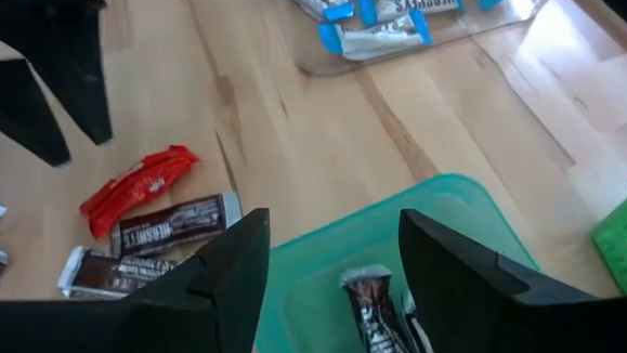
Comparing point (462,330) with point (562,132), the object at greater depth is point (562,132).
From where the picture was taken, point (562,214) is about twenty-three centimetres away.
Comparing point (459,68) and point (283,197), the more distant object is point (459,68).
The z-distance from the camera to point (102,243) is twenty-three centimetres.
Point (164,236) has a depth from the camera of twenty-two centimetres.
